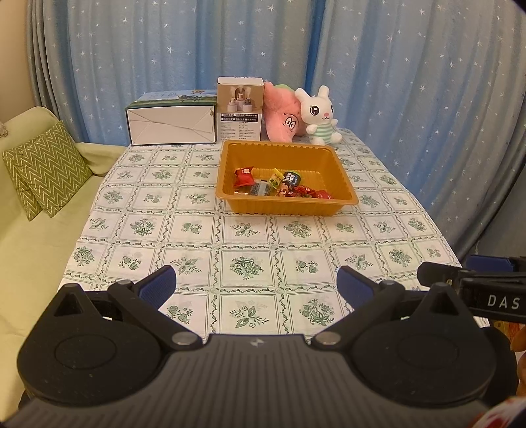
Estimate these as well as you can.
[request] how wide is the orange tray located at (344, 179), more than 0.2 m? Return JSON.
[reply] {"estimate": true}
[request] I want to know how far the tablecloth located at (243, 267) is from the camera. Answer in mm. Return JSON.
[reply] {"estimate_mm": 387}
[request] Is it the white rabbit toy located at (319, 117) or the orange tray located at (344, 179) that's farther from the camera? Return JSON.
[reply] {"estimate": "white rabbit toy"}
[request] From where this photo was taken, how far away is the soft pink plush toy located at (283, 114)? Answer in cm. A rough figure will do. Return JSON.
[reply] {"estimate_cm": 69}
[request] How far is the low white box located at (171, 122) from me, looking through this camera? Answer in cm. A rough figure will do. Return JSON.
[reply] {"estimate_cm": 64}
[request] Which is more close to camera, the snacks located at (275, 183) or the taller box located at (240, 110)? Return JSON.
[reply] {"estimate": "snacks"}
